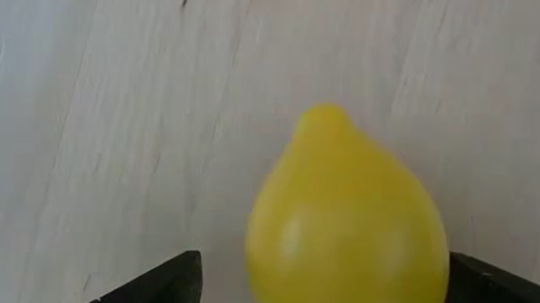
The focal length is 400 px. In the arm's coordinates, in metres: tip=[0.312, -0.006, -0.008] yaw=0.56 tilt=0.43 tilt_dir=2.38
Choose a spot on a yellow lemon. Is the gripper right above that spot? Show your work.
Yellow lemon: at (346, 253)
Where the gripper would land: (312, 271)
Gap right in the image ≈ 0.008 m
Gap up in the image ≈ 0.007 m
Image right, in the arm's axes = (cos(yaw), sin(yaw)) = (cos(0.56), sin(0.56)) = (0.847, 0.531)
Image up, in the arm's axes = (-sin(yaw), cos(yaw)) = (-0.531, 0.847)
Move = gap right · image right + gap up · image up = 0.008 · (0.847, 0.531) + 0.007 · (-0.531, 0.847) = (0.003, 0.010) m
Target = tip + move = (0.312, -0.006) + (0.003, 0.010) = (0.315, 0.004) m
Length of the move = √(0.003² + 0.010²) = 0.010 m
Lined up (within 0.02 m)? 0.010 < 0.02, so yes
